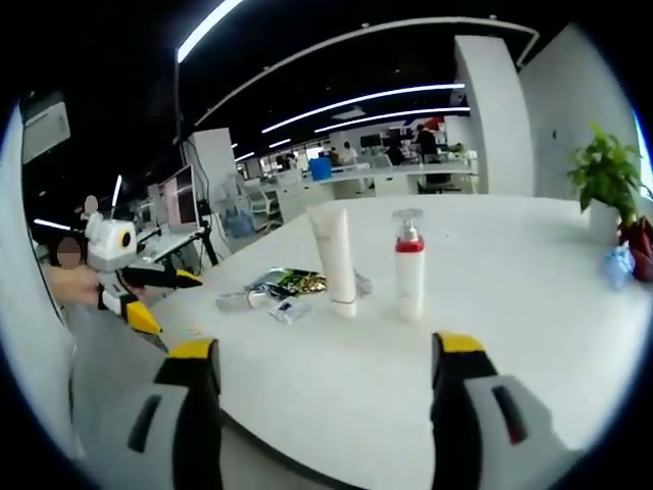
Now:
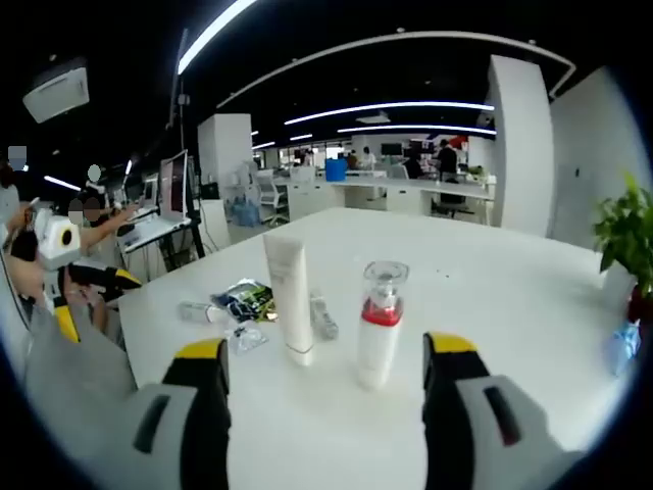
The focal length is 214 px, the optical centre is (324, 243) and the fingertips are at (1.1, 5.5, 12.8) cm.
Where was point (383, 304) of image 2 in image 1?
[409, 238]
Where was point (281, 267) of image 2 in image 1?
[326, 229]
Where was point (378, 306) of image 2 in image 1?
[406, 241]
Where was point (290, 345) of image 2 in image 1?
[336, 299]
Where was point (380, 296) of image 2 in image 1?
[407, 230]
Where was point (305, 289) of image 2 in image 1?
[347, 247]
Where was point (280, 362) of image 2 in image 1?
[326, 320]
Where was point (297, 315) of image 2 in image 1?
[342, 271]
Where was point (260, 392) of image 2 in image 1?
[313, 347]
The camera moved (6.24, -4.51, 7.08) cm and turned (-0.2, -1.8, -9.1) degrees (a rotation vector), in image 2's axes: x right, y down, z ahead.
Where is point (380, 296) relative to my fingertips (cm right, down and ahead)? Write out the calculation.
In image 1: (407, 230)
Lens distortion: small
Without the rotation = (407, 230) rotated by (0.2, 1.8, 9.1) degrees = (416, 243)
Parallax in y = 243 - 296 = -53 px
Pixels from centre = 243 - 243 = 0 px
Depth = (focal length * move down - pixels from centre * move ahead) / parallax = (214 * (-4.51) - 0 * 7.08) / (-53) = (-965.14 - 0) / (-53) = -965.14 / (-53) = 18.2 cm
Right of the camera ≈ 5.0 cm
Down from the camera ≈ 4.7 cm
Offset = (right, down, depth) - fingertips = (5.0, 4.7, 18.2) - (1.1, 5.5, 12.8) = (3.9, -0.8, 5.4) cm
Would closing now pinch that exact spot? no
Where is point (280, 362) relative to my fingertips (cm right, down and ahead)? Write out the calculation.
In image 1: (326, 320)
Lens distortion: too large to triangulate
Depth ≈ 27.2 cm
Right of the camera ≈ -6.5 cm
Down from the camera ≈ 17.4 cm
Offset = (right, down, depth) - fingertips = (-6.5, 17.4, 27.2) - (1.1, 5.5, 12.8) = (-7.6, 11.9, 14.4) cm
Would closing now pinch that exact spot? no
